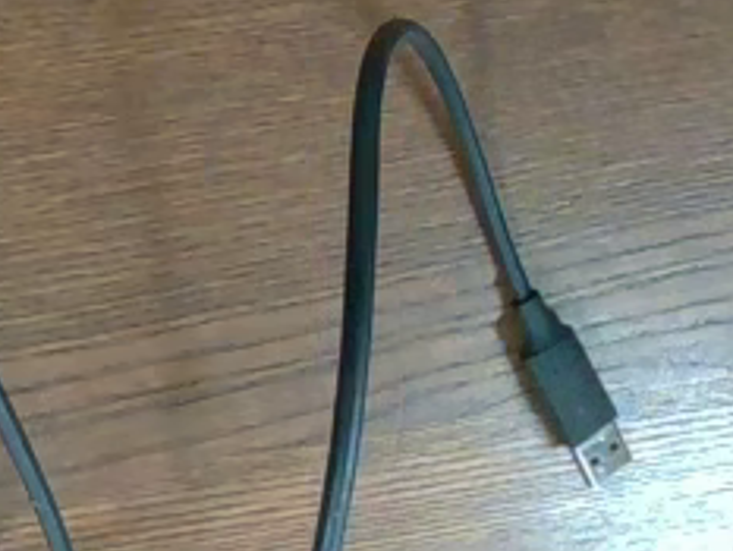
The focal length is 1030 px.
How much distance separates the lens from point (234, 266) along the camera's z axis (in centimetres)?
22.1

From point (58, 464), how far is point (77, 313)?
0.04 metres

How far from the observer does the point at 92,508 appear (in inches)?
9.08

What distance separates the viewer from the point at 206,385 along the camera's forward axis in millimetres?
228

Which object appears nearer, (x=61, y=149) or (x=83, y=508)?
(x=61, y=149)

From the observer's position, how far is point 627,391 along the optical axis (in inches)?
9.99

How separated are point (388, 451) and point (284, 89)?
8.9 cm

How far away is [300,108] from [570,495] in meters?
0.12

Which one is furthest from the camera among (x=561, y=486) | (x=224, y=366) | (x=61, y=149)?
(x=561, y=486)

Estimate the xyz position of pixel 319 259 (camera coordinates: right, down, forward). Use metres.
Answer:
(-0.011, -0.004, 0.225)

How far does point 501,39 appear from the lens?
21.9 centimetres

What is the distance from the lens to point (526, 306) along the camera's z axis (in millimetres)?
238

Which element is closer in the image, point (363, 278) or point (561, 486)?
point (363, 278)

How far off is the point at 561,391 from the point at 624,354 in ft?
0.06

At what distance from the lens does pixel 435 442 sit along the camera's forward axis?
0.25 metres

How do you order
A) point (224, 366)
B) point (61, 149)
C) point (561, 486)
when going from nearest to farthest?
1. point (61, 149)
2. point (224, 366)
3. point (561, 486)

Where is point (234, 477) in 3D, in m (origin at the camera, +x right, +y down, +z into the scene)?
(-0.031, 0.046, 0.236)

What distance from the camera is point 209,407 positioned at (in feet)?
0.75

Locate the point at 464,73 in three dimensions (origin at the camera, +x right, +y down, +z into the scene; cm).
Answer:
(2.1, -4.4, 21.9)

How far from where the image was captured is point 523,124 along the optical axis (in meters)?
0.23

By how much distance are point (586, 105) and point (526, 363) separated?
0.199 feet

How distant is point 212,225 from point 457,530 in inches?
3.87
